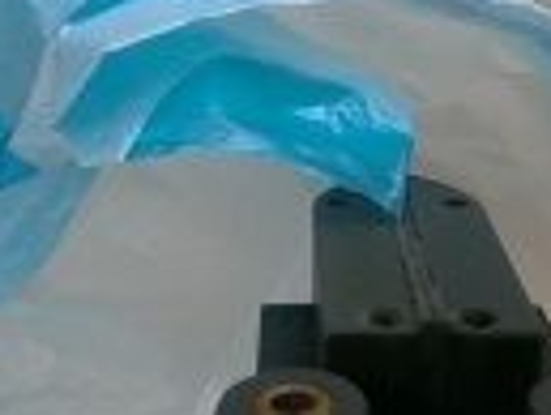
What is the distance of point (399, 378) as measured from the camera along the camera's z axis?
8.0 centimetres

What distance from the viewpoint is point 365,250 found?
9.5cm

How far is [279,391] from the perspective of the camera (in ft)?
0.238

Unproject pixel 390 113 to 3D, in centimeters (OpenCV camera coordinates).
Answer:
(1.4, -1.2, 11.5)

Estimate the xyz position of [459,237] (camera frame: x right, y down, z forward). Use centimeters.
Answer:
(1.9, 0.3, 9.6)

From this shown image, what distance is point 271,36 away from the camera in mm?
115

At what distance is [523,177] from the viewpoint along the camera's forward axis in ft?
0.446

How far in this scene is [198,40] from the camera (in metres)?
0.113

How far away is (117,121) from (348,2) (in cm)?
3.2

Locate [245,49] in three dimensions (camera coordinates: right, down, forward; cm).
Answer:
(-0.4, -2.0, 11.5)

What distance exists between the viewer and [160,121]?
0.110 metres

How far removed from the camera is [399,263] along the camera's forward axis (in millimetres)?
93

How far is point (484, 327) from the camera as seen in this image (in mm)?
78
